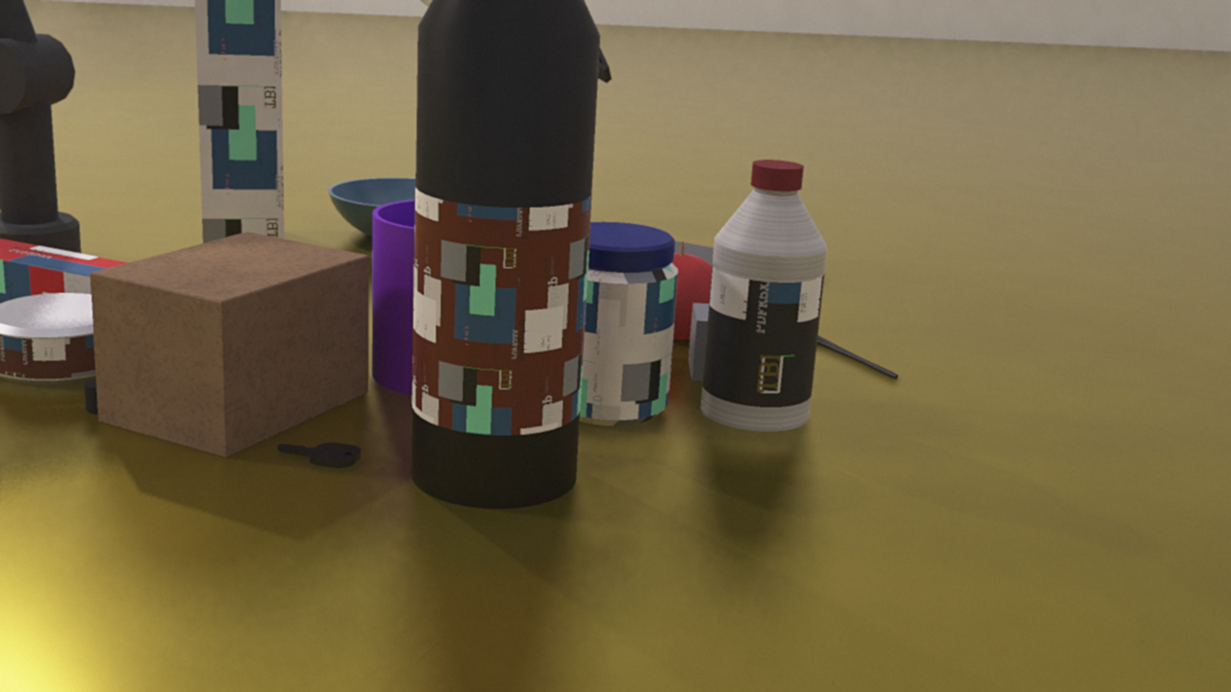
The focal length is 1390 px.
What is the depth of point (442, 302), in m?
0.675
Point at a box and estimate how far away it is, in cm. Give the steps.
Pixel: (230, 339)
Endpoints: (94, 352), (368, 336)
Size in pixels = √((368 − 94)² + (352 − 336)²) = 274 px
Actual size ≈ 15.4 cm
Depth = focal length × actual size ÷ size in pixels = 1390 × 15.4 ÷ 274 = 78.1 cm
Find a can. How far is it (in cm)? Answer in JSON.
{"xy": [47, 339], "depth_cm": 81.8}
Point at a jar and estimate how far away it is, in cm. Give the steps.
Pixel: (628, 324)
Endpoints: (624, 425), (635, 224)
Size in pixels = √((635 − 624)² + (425 − 224)²) = 201 px
Actual size ≈ 12.0 cm
Depth = focal length × actual size ÷ size in pixels = 1390 × 12.0 ÷ 201 = 83.0 cm
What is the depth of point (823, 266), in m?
0.817
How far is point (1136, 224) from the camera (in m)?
1.478
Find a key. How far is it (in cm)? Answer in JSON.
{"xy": [326, 454], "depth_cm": 74.5}
